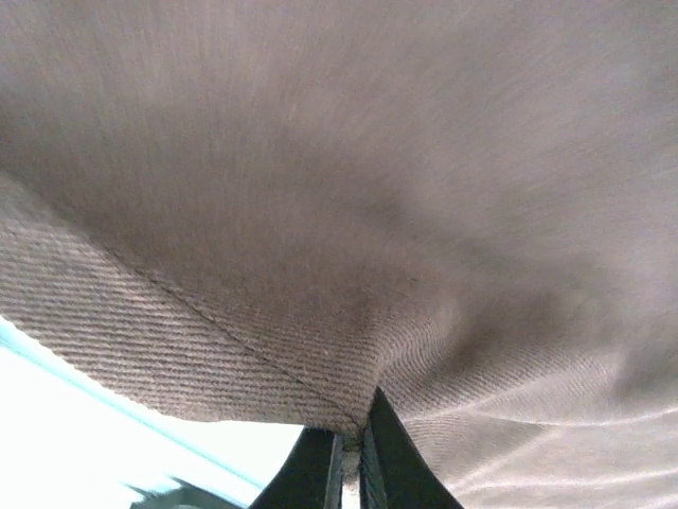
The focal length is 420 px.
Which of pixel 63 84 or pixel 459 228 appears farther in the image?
pixel 459 228

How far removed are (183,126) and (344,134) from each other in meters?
0.039

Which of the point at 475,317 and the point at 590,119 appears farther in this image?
the point at 475,317

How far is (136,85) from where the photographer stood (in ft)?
0.309

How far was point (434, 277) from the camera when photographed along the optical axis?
12.8 centimetres

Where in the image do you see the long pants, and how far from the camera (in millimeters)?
(350, 212), 115 millimeters

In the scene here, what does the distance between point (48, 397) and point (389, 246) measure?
0.548 ft

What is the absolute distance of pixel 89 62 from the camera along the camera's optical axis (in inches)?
3.56

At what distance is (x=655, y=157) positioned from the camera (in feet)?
0.350

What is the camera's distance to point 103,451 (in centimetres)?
21.0

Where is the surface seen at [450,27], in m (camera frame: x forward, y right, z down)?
(0.088, 0.023, -0.049)

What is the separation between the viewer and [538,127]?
0.103 metres

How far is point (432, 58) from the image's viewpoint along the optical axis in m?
0.093

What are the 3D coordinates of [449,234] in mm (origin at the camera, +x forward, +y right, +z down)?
(123, 31, -6)

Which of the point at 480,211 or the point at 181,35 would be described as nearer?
the point at 181,35

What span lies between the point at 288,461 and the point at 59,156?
0.290ft

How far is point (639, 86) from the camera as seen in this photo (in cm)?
9.5

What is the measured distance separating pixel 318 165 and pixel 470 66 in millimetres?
43
